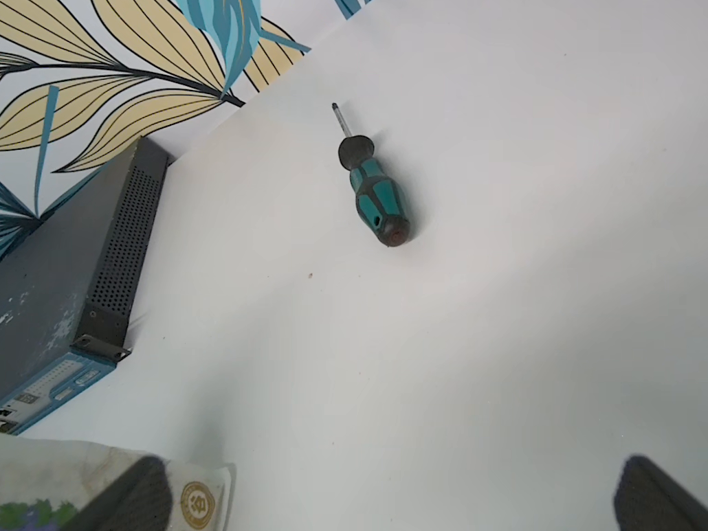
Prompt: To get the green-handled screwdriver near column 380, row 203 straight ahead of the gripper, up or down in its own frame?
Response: down

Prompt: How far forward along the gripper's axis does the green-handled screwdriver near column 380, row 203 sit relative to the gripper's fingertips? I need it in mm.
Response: approx. 183 mm

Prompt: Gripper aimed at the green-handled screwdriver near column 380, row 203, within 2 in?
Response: yes

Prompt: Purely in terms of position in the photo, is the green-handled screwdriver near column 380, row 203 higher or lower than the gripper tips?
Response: higher

